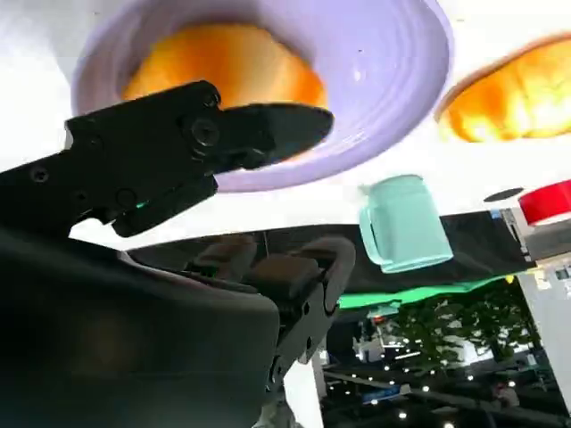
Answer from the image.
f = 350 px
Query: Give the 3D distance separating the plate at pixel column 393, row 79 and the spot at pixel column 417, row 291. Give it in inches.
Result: 31.9
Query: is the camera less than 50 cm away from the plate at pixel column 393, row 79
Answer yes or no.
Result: yes
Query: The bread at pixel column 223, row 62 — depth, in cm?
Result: 14.9
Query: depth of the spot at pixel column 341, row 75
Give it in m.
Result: 0.205
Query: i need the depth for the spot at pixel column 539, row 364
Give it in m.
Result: 3.698
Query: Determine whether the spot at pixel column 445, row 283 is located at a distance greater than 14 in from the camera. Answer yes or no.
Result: yes
